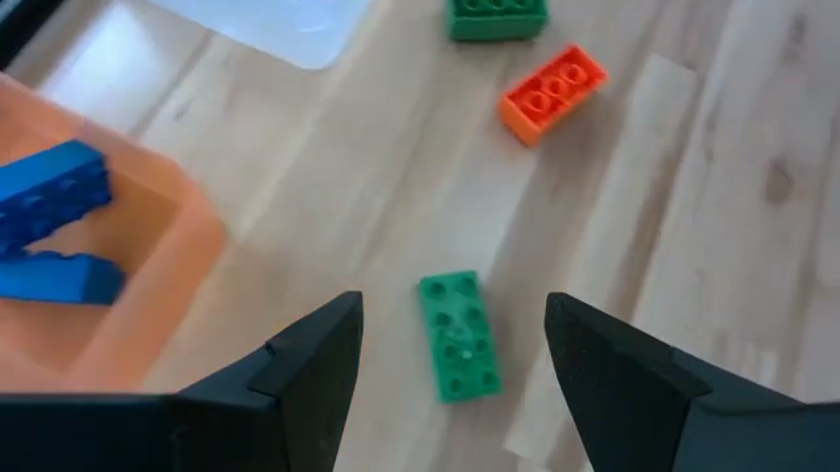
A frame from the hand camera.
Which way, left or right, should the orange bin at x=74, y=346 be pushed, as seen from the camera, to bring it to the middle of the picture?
right
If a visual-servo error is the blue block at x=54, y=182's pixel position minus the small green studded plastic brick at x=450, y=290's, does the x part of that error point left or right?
left
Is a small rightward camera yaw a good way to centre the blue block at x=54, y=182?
no
